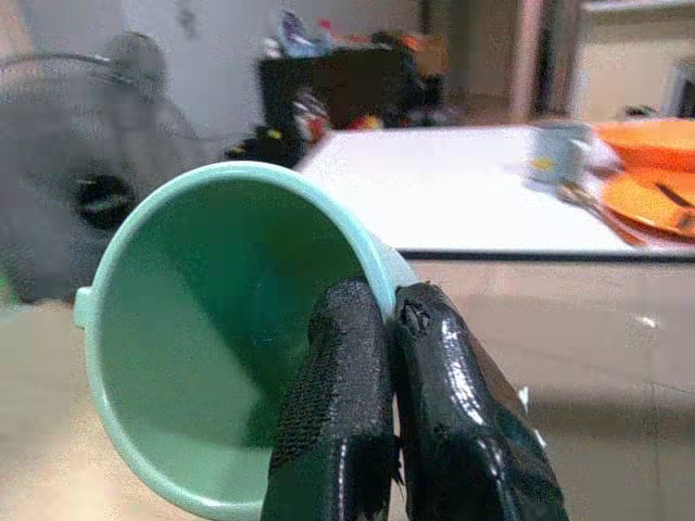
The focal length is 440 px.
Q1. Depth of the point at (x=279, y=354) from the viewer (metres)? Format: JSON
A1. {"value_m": 0.152}

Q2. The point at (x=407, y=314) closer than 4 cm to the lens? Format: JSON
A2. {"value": false}

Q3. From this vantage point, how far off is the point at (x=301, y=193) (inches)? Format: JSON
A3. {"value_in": 3.8}

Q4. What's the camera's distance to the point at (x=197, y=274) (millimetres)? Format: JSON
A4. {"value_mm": 129}

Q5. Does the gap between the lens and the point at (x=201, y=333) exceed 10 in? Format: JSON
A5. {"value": false}

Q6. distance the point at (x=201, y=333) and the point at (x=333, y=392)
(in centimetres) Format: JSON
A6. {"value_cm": 8.7}

